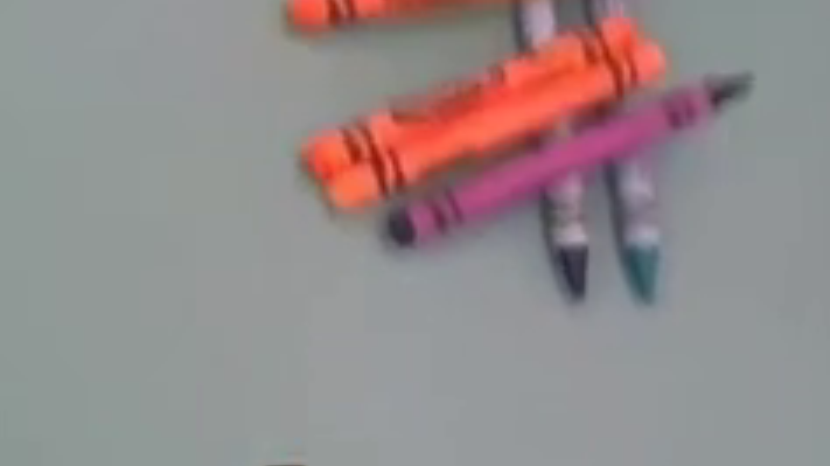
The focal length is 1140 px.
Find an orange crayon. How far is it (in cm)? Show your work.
Pixel: (586, 47)
Edges: (304, 163), (631, 29)
Size in the image = √((631 − 304)² + (163 − 29)²) = 353 px
Actual size ≈ 8.5 cm
Depth = focal length × actual size / size in the image = 1140 × 8.5 / 353 = 27.5 cm
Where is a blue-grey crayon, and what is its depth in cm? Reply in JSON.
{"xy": [530, 5], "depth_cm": 27.3}
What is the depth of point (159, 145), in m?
0.252
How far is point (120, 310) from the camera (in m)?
0.243
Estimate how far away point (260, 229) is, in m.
0.254
